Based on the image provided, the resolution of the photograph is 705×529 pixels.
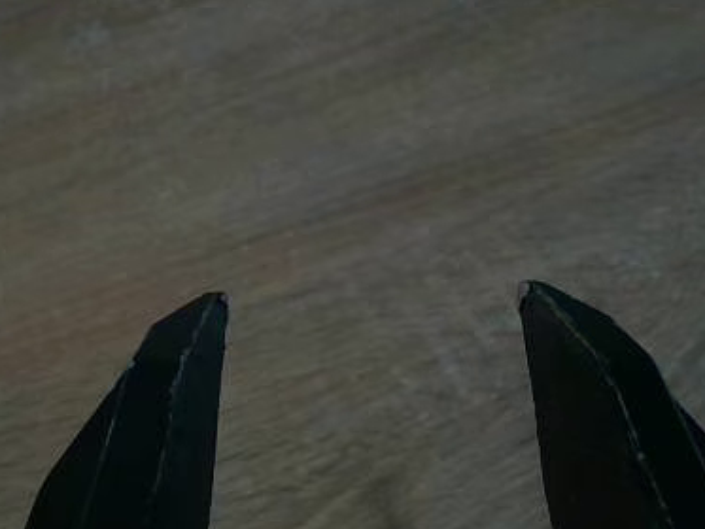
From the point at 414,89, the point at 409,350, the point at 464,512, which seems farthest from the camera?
the point at 414,89

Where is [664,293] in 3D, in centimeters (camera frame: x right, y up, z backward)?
(9.0, -0.8, -23.1)

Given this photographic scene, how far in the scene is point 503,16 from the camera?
1.087 ft

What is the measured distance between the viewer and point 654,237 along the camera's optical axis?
24.5cm

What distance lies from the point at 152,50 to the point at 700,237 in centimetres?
22.7

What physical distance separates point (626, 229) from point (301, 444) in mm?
123

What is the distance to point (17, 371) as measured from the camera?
22.1 cm

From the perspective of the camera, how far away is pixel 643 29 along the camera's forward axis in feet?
1.049

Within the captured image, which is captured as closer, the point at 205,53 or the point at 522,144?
the point at 522,144

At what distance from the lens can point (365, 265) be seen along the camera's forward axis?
242 millimetres

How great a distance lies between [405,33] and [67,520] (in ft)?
0.945

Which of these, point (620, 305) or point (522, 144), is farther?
point (522, 144)

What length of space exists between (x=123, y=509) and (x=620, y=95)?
0.876ft

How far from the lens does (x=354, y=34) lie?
1.075ft

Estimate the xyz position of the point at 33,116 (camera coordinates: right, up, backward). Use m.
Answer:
(-0.128, 0.059, -0.301)

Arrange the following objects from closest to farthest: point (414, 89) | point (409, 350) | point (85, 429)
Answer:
point (85, 429) < point (409, 350) < point (414, 89)

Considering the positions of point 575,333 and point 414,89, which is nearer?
point 575,333

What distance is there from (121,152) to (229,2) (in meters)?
0.107

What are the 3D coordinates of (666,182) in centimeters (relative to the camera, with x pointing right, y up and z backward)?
(10.4, 2.8, -26.1)

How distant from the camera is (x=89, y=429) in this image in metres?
0.079

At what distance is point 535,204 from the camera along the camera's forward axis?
25.7 centimetres

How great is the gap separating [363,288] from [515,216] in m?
0.057

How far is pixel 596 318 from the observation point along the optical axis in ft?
0.311
